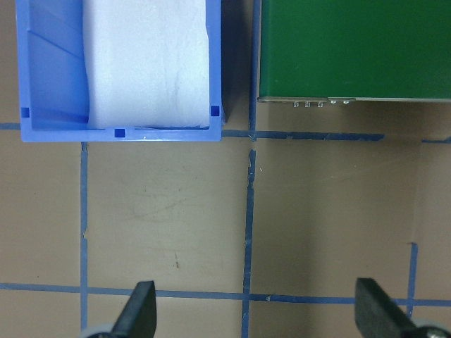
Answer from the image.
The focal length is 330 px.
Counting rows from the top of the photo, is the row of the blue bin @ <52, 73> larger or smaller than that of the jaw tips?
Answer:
smaller
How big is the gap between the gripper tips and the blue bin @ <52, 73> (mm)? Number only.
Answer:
330
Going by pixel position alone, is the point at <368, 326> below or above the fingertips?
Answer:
below
